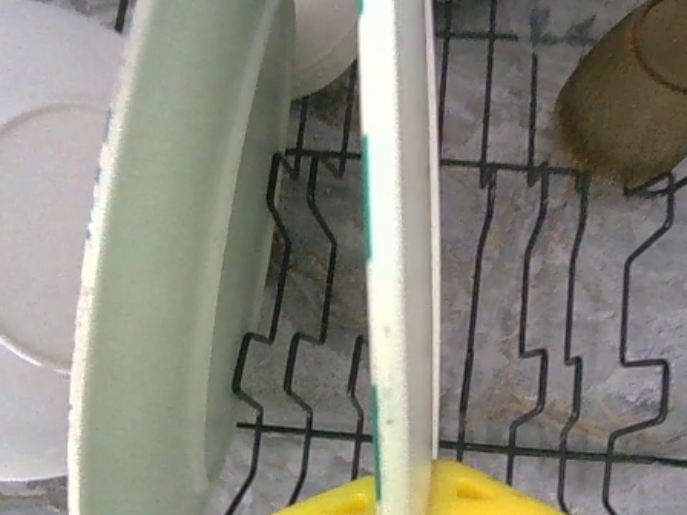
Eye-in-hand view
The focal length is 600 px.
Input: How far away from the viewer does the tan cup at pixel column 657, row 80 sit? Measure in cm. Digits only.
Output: 23.8
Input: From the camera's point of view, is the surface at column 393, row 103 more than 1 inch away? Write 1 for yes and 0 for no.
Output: 1
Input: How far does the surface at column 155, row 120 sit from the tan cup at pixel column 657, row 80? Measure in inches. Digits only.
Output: 8.5
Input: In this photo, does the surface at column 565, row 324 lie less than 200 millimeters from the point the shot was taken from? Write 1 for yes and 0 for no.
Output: 0
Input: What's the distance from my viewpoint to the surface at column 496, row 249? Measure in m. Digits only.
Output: 0.332
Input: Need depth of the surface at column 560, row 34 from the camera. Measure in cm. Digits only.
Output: 31.9
